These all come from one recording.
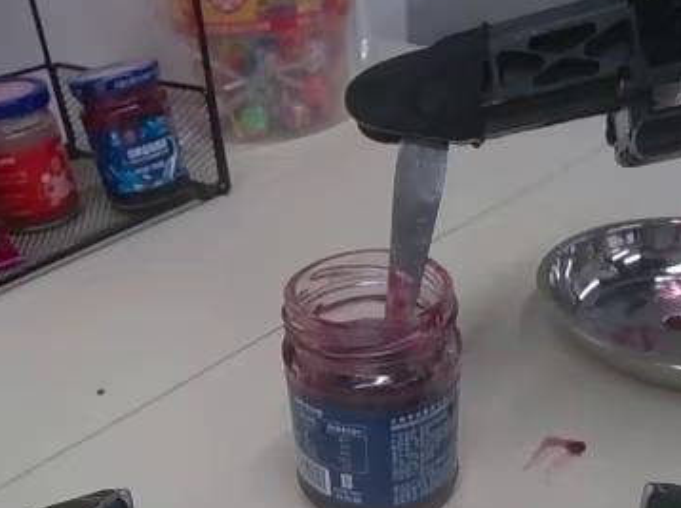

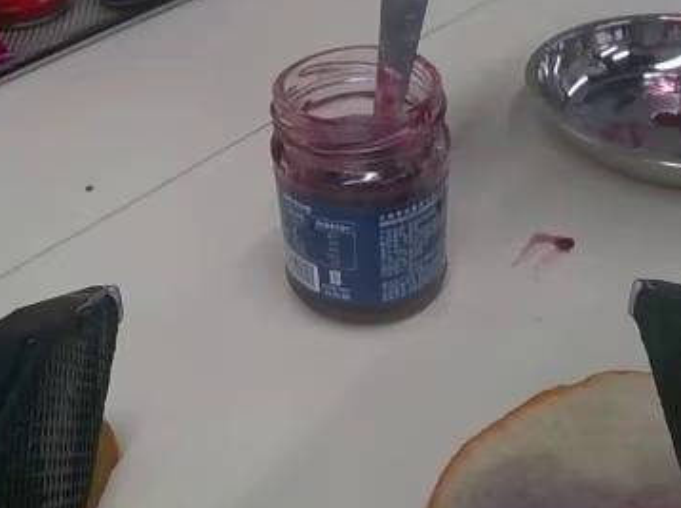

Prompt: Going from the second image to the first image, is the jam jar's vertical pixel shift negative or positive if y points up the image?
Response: negative

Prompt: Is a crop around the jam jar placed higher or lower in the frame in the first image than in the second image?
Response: lower

